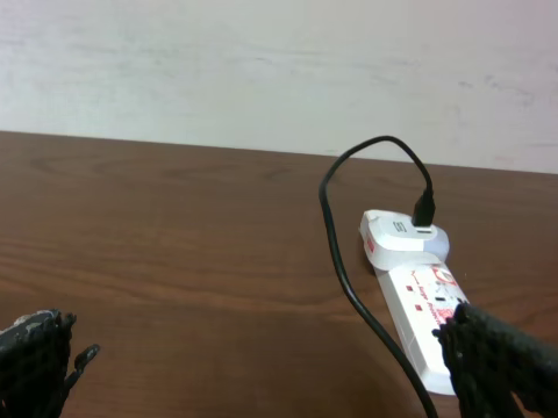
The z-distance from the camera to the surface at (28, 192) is 433 mm.
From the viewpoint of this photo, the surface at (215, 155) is 571 mm away.
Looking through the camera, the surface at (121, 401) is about 236 mm away.
